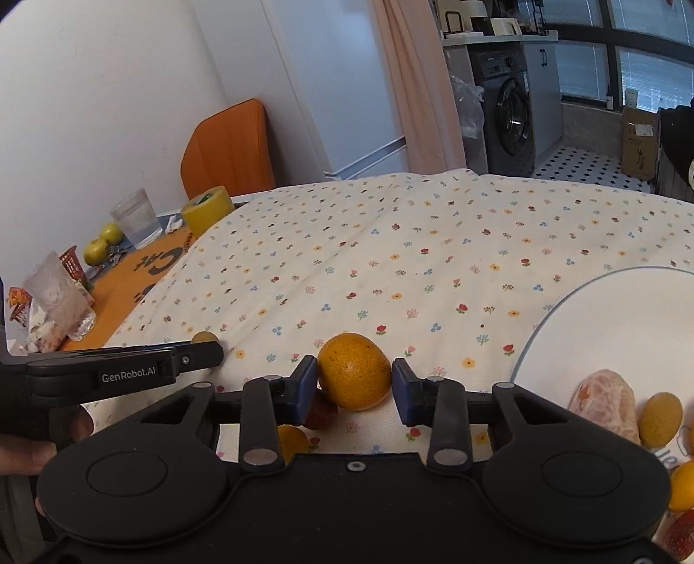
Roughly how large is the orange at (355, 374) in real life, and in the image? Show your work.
Real size ~ 4.0 cm
Edges: (328, 340), (378, 403)
Size in the image = sqrt((378 - 328)**2 + (403 - 340)**2) = 80 px
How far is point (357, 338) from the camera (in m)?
0.153
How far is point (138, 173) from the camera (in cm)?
95.7
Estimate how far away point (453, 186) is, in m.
0.348
